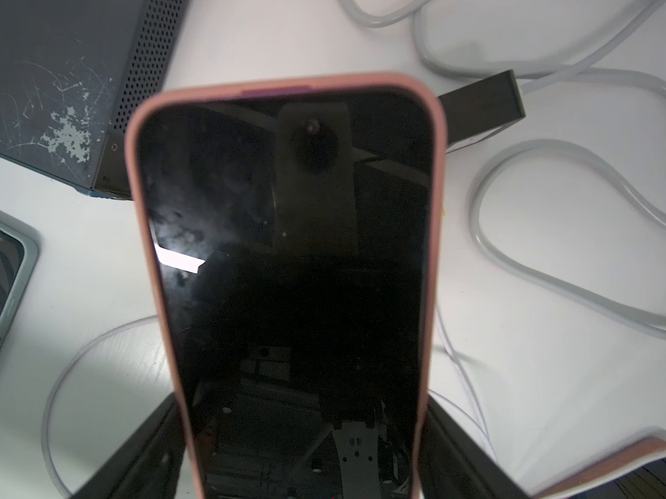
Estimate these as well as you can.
- camera range to the surface at (172, 417): 79 millimetres
- depth reading for the surface at (573, 329): 263 millimetres
- the surface at (477, 17) → the surface at (142, 160) length: 296 millimetres
- farthest of the surface at (142, 160) and the surface at (477, 17): the surface at (477, 17)
- the surface at (559, 376) distance from lens: 263 millimetres
- point-to-point distance the surface at (172, 417)–the surface at (573, 329): 302 millimetres
- the surface at (499, 419) camera depth: 261 millimetres
- 3D dist the surface at (559, 376) to the surface at (551, 376): 7 millimetres
